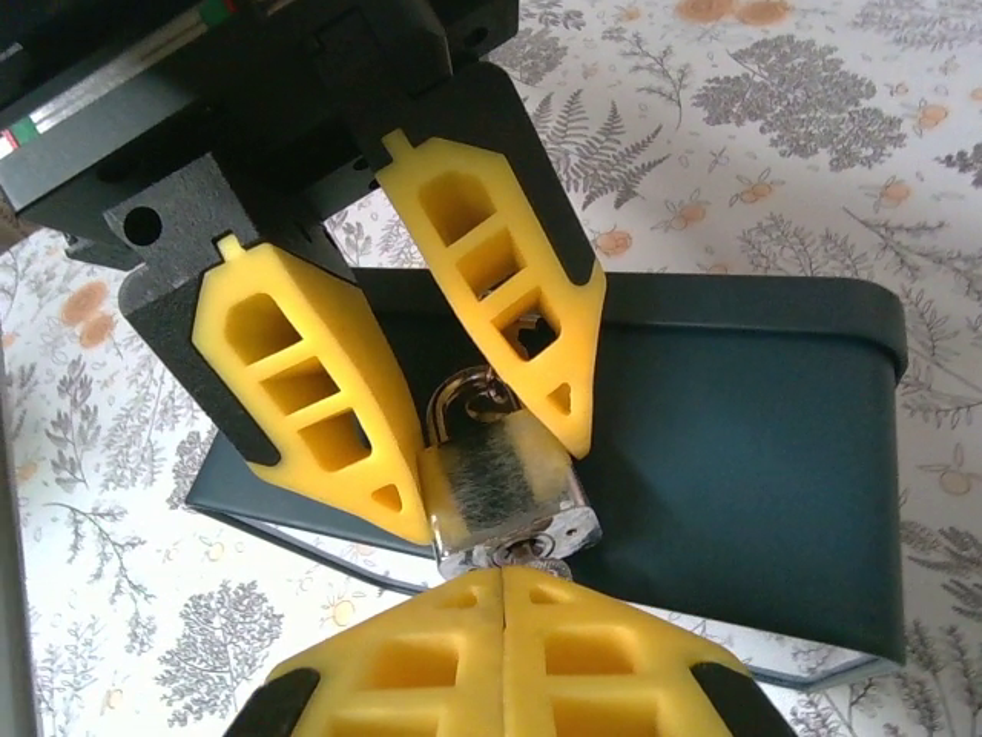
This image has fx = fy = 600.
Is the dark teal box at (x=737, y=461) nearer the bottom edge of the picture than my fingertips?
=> No.
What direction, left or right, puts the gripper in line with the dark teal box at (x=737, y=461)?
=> Right.
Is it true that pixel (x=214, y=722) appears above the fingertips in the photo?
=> No.
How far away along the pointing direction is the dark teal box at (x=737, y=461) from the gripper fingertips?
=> 1.1 in.
